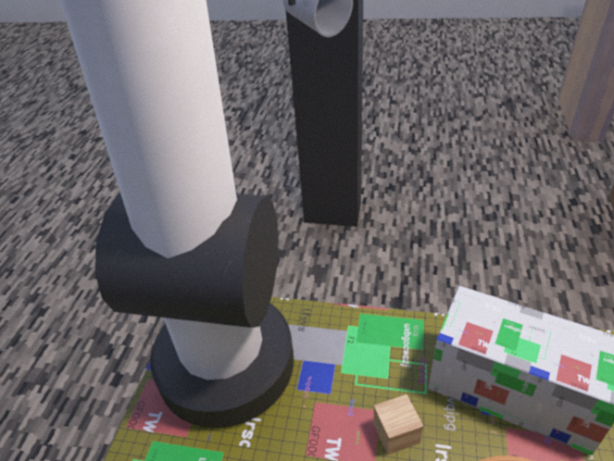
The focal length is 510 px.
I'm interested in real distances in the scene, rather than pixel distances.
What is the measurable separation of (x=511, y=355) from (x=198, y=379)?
24.8cm

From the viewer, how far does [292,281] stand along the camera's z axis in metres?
1.671

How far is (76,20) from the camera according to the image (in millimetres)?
252

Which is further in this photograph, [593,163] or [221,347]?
[593,163]

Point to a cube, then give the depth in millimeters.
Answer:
(397,424), 396 millimeters

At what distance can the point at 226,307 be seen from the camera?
1.110ft

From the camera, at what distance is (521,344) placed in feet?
1.281

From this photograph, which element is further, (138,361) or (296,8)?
(138,361)

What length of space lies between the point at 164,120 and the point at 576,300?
1568mm

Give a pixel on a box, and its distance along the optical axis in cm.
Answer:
(532, 368), 37.5 cm

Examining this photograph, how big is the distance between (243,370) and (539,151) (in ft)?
6.649

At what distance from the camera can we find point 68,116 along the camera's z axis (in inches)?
102.93

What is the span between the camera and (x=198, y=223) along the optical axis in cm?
32.4

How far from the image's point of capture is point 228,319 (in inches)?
13.80

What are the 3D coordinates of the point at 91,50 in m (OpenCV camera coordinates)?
(-0.109, -0.091, 0.258)

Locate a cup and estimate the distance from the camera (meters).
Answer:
(328,5), 0.779 meters

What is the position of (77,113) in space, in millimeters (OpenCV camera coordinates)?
(-1180, -601, 2631)

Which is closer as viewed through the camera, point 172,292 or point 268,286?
point 172,292

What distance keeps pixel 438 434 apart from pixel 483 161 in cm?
184.7

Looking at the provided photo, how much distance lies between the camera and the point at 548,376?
370mm
